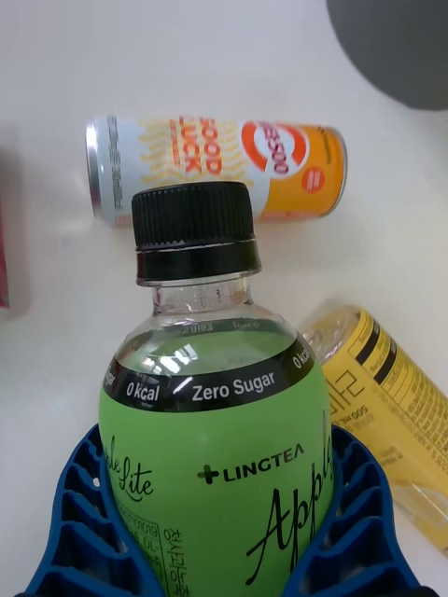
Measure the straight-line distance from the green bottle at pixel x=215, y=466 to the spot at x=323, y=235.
~8 inches
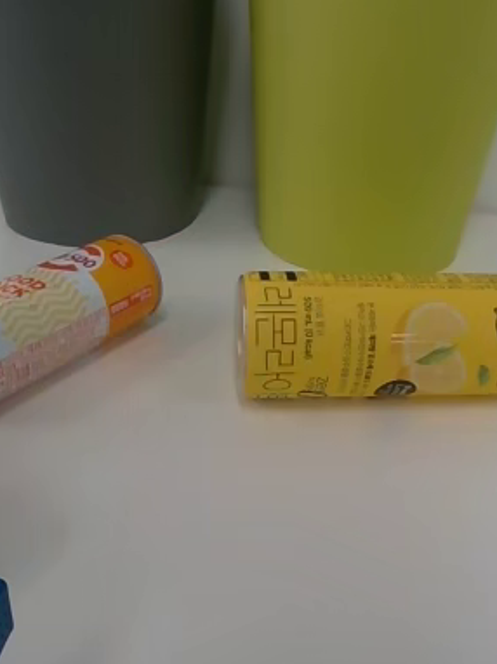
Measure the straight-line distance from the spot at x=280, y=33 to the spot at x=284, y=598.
~13 inches
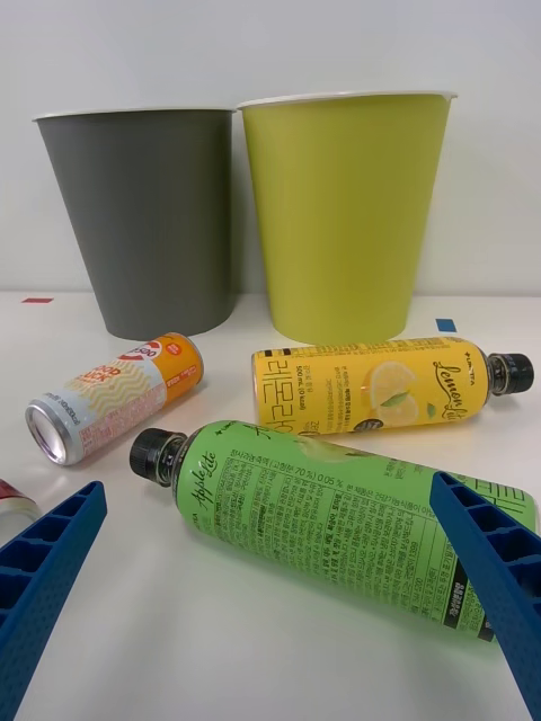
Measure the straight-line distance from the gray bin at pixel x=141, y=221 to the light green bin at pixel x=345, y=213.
~8 inches
